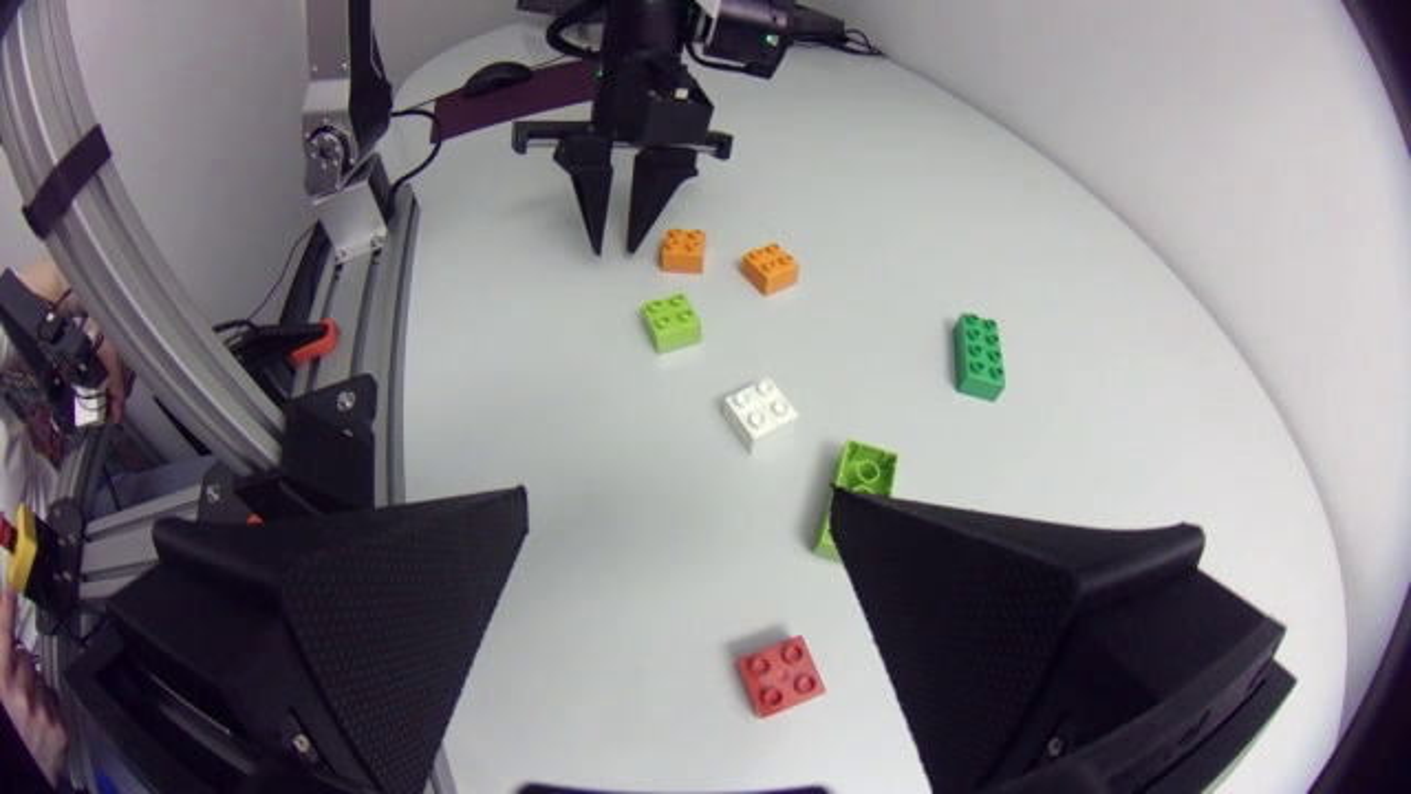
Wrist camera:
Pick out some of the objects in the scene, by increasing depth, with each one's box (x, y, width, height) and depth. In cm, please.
red toy brick: [736, 635, 89, 82], 19.1 cm
lime green toy brick: [814, 441, 83, 119], 25.7 cm
white toy brick: [721, 377, 77, 75], 28.1 cm
lime green toy brick: [955, 313, 50, 88], 30.6 cm
lime green toy brick: [642, 293, 59, 60], 32.3 cm
orange toy brick: [741, 243, 57, 53], 35.7 cm
orange toy brick: [659, 229, 47, 44], 37.7 cm
black computer mouse: [461, 62, 73, 35], 68.9 cm

